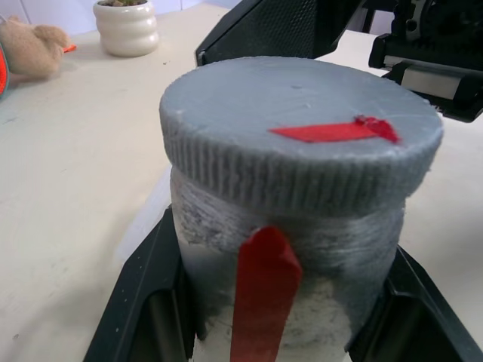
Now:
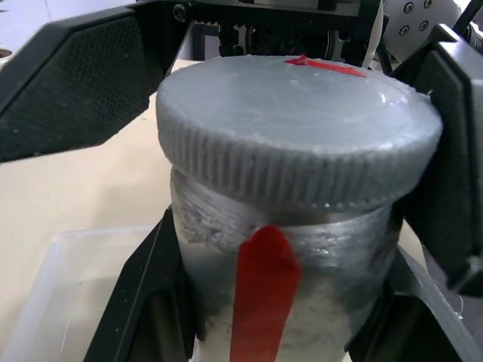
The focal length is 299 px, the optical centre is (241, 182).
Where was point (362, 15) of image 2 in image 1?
out of view
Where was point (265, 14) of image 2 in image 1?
out of view
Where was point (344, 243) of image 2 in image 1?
moved
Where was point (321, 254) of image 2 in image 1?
moved
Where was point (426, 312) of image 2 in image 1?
on the gripper
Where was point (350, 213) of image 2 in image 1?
on the gripper
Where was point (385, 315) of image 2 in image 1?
on the gripper
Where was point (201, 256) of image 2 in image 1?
on the gripper
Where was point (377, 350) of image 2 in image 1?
on the gripper
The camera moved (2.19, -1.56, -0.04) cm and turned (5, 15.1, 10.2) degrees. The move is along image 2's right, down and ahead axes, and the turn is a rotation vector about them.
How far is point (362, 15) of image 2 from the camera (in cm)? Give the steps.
Same point in image 1: out of view, so can't triangulate
Depth ≈ 9.1 cm
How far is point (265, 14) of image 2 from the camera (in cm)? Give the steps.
Same point in image 1: out of view, so can't triangulate
Depth ≈ 9.6 cm
